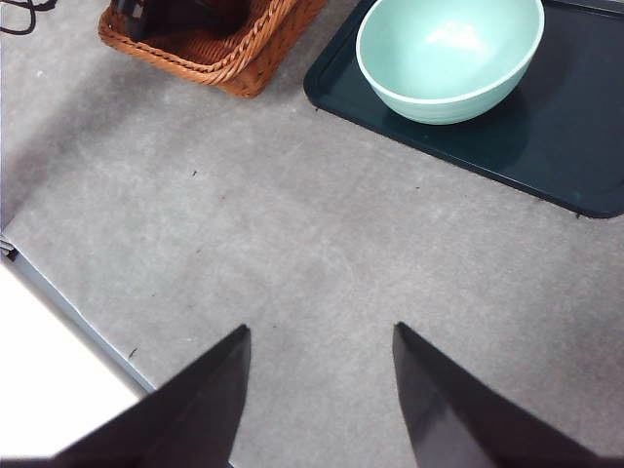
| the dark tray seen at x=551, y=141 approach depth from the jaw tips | 19.8 centimeters. |
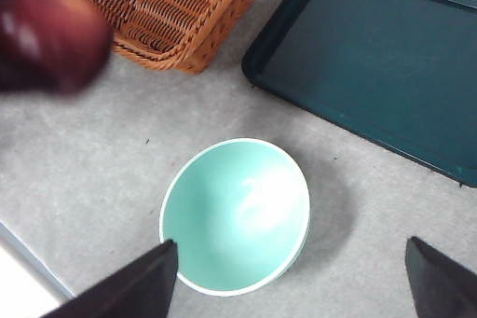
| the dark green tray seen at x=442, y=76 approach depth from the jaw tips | 26.2 centimeters. |
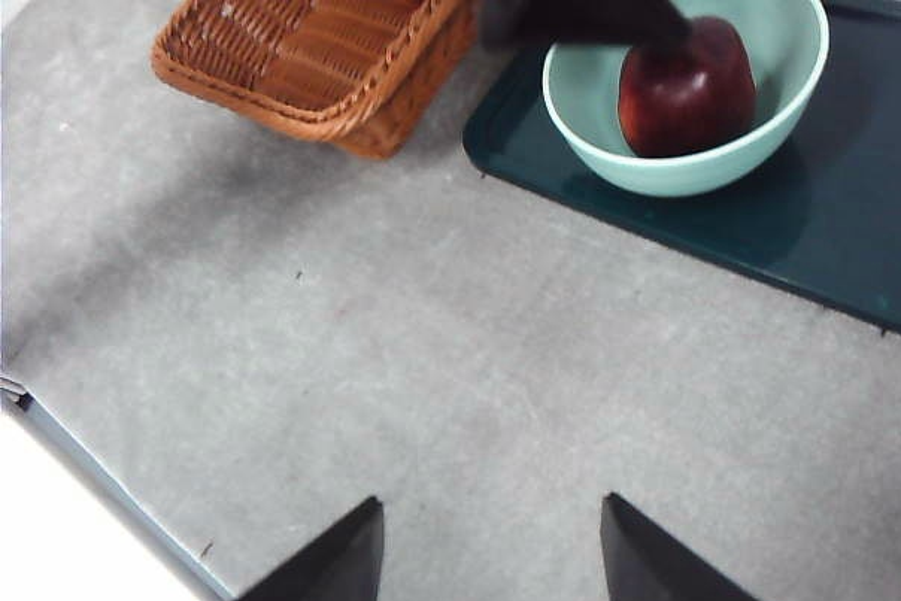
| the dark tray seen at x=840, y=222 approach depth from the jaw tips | 19.7 centimeters. |
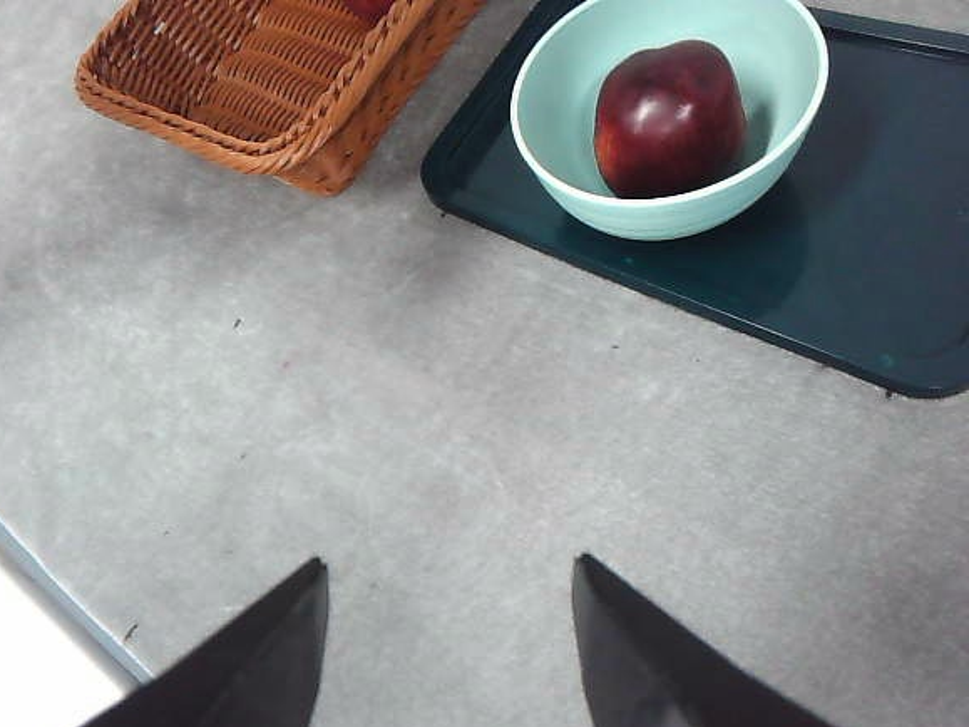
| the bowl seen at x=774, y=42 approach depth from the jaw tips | 23.4 centimeters. |
